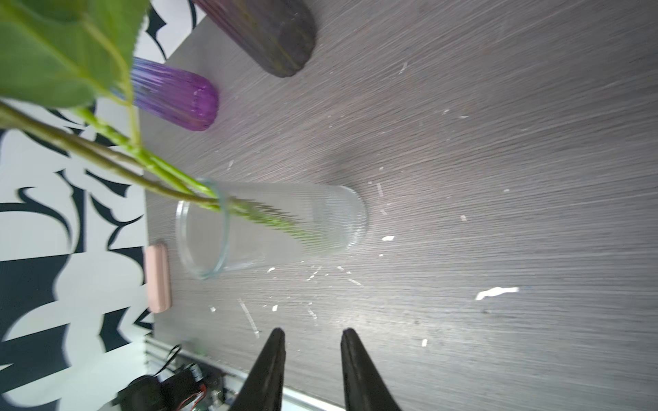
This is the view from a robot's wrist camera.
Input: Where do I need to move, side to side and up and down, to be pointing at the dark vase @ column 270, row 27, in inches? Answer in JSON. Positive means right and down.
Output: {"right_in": -2.5, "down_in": -5.7}
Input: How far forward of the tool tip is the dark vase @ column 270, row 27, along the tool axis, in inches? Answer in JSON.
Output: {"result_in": 11.1}
